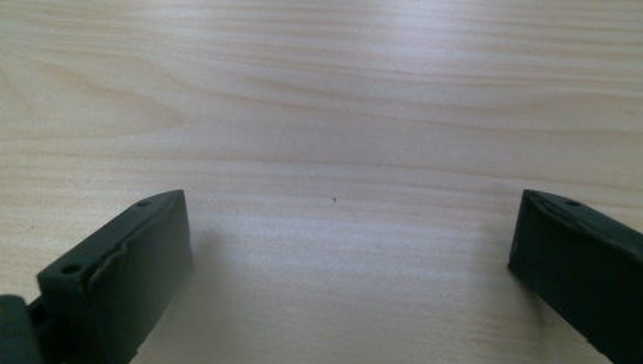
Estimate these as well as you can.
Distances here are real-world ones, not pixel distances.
Pixel column 611, row 153 to pixel column 247, row 200, how far? A rough figure will do. Write numbers in words.
Five inches.
Which lies at the greater depth: pixel column 247, row 200 or pixel column 583, row 67?
Pixel column 583, row 67.
Hey, which is nearer the camera, pixel column 523, row 35 or pixel column 193, row 137?
Pixel column 193, row 137.
What depth does the camera see pixel column 125, row 61 at? A rough figure will do. Write numbers in words.
Five inches.
